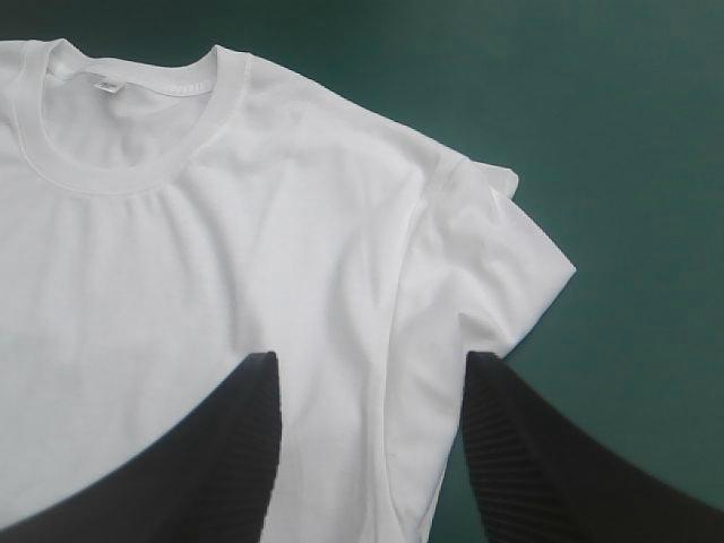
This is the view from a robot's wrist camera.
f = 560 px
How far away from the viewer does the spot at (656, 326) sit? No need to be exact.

31 cm.

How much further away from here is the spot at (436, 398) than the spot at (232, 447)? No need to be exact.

21 cm.

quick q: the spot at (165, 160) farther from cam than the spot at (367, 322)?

Yes.

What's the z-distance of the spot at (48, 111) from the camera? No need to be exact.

41 cm.

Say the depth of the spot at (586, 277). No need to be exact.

33 cm.

